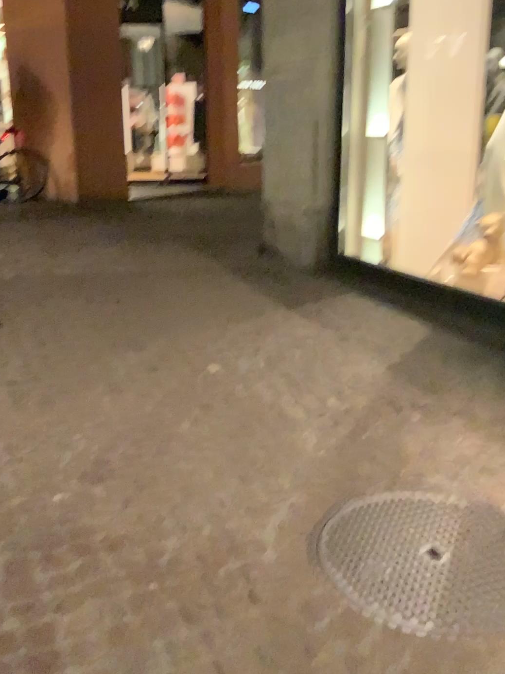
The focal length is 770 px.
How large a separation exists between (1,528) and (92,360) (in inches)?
60.4

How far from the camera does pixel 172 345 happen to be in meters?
4.10

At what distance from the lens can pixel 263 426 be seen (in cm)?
318

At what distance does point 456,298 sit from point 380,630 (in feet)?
8.41

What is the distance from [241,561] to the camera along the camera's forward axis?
7.52ft

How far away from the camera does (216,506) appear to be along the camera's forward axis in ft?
8.48

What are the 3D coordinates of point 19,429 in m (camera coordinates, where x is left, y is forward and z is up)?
(0.94, 3.10, -0.37)

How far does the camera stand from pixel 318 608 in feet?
6.87

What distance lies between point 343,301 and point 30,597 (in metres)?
3.23

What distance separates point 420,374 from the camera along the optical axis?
12.3 feet

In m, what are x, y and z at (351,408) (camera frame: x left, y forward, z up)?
(-0.43, 3.37, -0.31)

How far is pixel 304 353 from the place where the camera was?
13.2 feet

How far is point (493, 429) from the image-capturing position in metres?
3.18

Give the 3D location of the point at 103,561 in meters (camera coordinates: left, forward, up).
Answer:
(0.44, 2.28, -0.67)

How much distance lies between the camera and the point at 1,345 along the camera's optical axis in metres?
4.07

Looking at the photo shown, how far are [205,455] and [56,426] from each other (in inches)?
26.2

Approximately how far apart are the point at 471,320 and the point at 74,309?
91.4 inches
